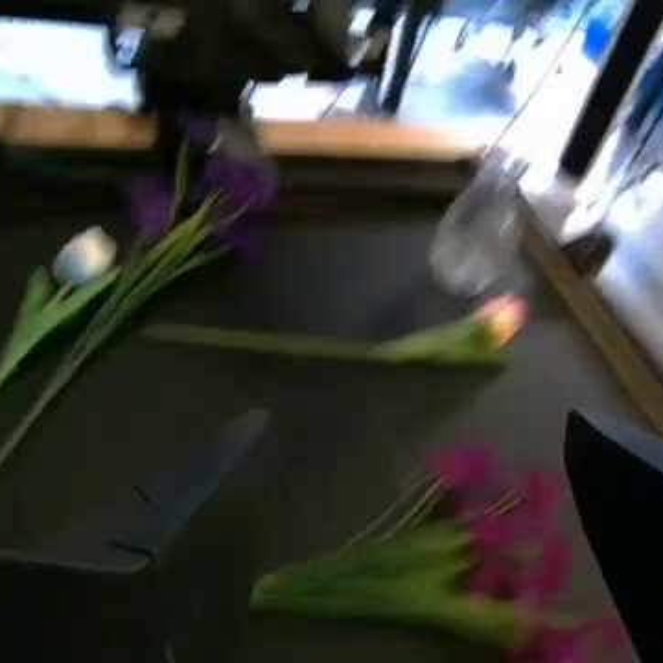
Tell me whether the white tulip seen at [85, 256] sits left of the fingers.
yes
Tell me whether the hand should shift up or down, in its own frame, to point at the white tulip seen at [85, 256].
down
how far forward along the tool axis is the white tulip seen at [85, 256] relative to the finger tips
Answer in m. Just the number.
0.357
